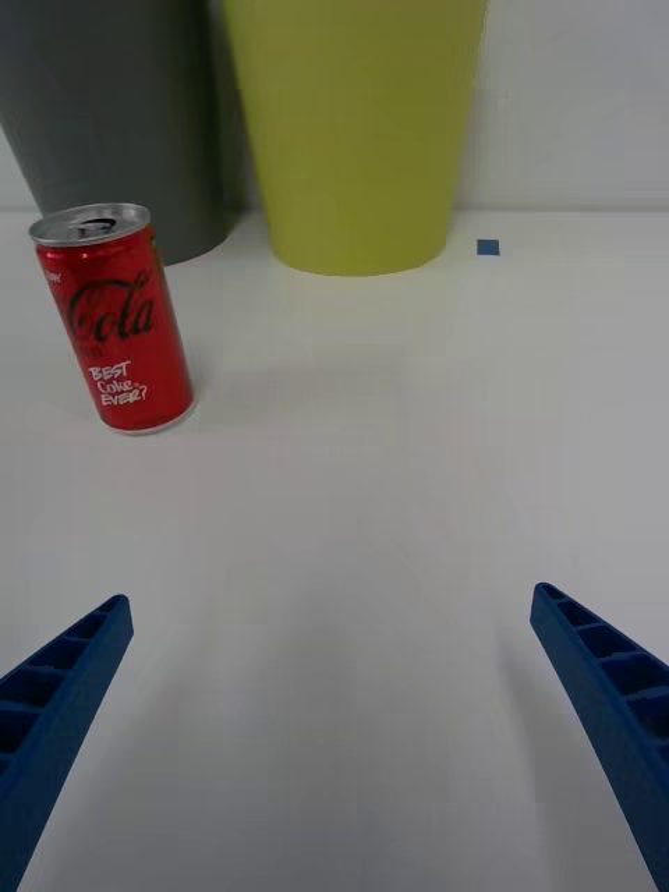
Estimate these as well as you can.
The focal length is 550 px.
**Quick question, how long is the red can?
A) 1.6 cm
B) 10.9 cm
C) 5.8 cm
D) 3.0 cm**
B)

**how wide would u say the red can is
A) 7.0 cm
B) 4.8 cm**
B)

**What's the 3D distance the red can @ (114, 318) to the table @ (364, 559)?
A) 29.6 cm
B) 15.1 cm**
B)

